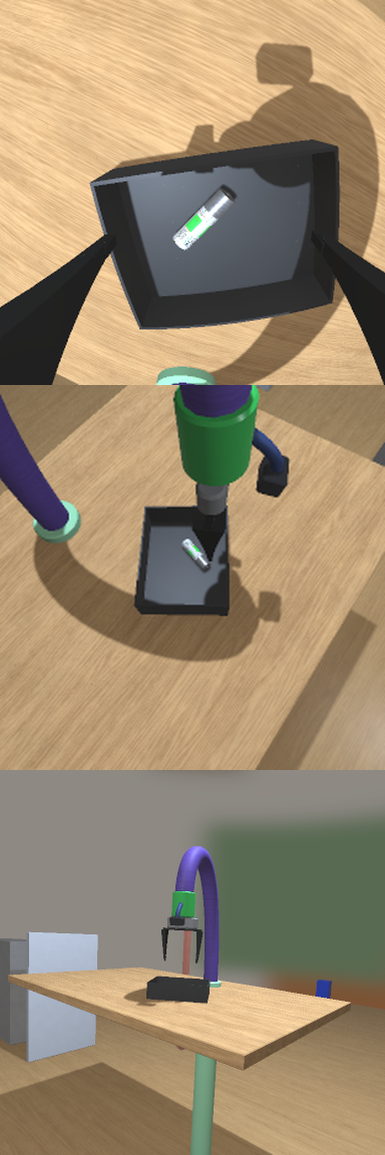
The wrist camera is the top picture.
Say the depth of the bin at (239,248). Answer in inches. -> It's about 10 inches away.
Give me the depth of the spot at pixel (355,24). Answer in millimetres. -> Depth: 180 millimetres.
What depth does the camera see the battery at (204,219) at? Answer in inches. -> I'd estimate 9 inches.
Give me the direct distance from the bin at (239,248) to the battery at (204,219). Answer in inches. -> That's roughly 2 inches.
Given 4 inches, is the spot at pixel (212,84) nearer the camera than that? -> No.
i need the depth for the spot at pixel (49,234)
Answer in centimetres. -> Close to 27 centimetres.
